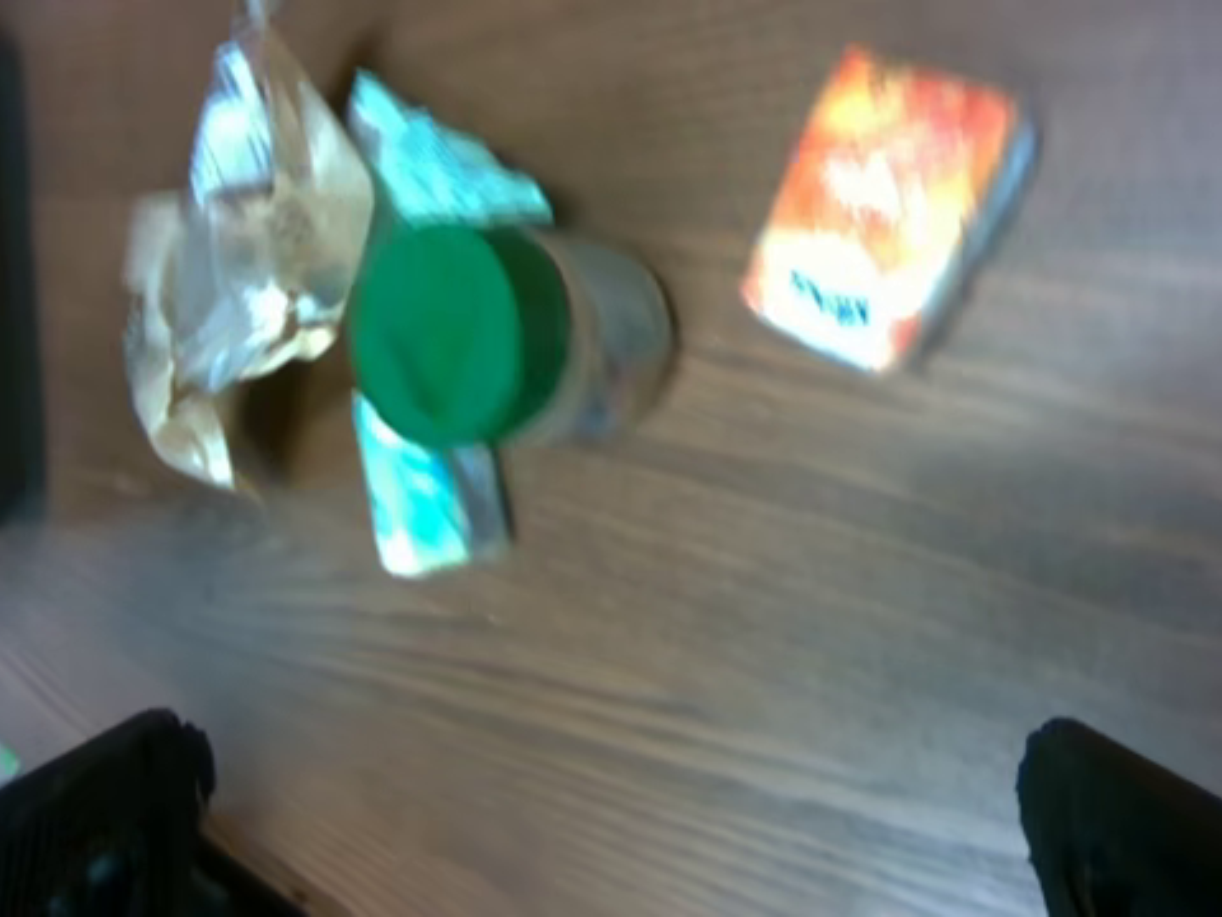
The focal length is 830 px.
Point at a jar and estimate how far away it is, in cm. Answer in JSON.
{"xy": [510, 319], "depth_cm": 21.7}
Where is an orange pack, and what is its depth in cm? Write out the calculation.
Location: (917, 141)
Endpoints: (825, 350), (946, 78)
Size in pixels = √((946 − 825)² + (350 − 78)²) = 298 px
Physical size ≈ 7.4 cm
Depth = focal length × physical size ÷ size in pixels = 830 × 7.4 ÷ 298 = 20.6 cm
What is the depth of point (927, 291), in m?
0.214
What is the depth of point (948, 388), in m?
0.239
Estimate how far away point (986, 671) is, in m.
0.240
